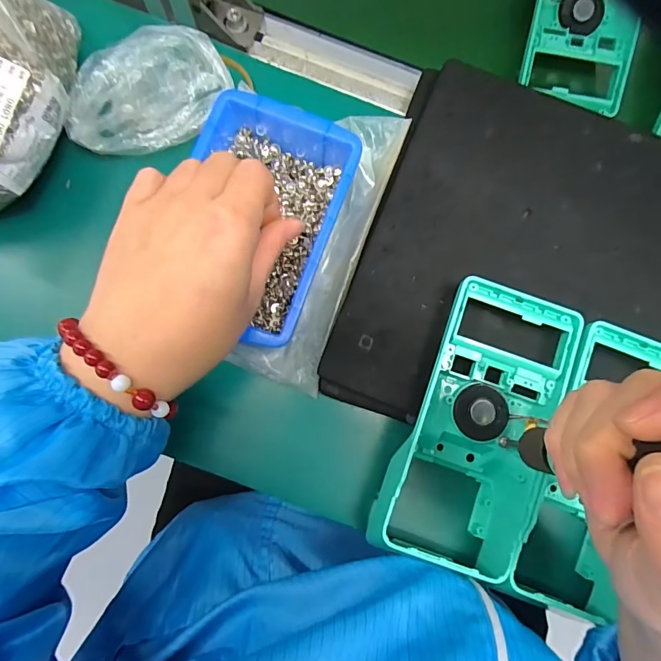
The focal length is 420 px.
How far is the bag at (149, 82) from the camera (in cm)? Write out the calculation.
Endpoints: (72, 87), (233, 87)
Physical size: about 11.2 cm
Apparent size = 233 - 72 = 161 px
Distance from the camera = focal length * physical size / apparent size = 420 * 11.2 / 161 = 29.2 cm
